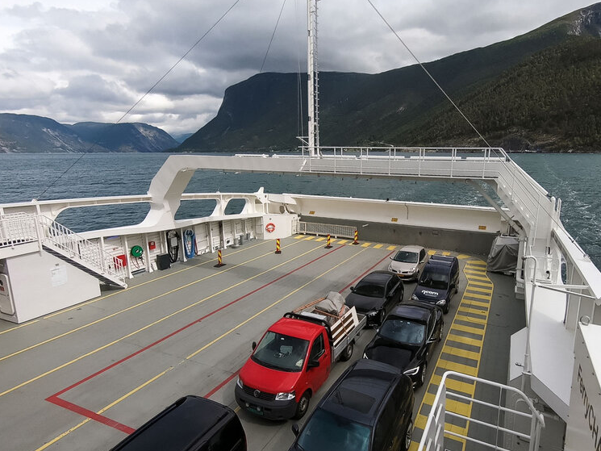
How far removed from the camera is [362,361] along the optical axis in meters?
7.42

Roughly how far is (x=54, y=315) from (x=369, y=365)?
11.8 m

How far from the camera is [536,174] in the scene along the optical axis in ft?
200

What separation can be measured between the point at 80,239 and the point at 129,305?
3266 millimetres

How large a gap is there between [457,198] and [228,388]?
42522mm

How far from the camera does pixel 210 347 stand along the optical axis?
10883mm

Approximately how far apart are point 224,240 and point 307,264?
19.4ft

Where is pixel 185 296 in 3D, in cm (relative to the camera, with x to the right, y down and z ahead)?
(-452, 283, 1481)

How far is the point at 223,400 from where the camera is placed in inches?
336

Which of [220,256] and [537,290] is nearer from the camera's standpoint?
[537,290]

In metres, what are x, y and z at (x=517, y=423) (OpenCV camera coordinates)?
(3.87, 3.52, 6.27)

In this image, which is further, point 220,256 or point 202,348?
point 220,256

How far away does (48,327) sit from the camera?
41.0ft

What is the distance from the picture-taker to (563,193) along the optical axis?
43.7 metres

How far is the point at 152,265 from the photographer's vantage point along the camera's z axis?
18.2 m

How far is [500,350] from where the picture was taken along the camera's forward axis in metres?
10.2

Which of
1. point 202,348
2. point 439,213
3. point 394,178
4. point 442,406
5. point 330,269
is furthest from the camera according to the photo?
point 439,213

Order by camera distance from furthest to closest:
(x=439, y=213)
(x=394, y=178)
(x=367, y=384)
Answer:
(x=439, y=213)
(x=394, y=178)
(x=367, y=384)

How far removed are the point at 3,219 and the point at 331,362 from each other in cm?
1116

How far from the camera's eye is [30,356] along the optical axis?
1074 cm

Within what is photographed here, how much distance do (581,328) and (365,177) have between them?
1128 centimetres

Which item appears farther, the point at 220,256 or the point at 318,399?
the point at 220,256

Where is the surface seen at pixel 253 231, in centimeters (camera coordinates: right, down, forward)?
(-299, 38, 2402)
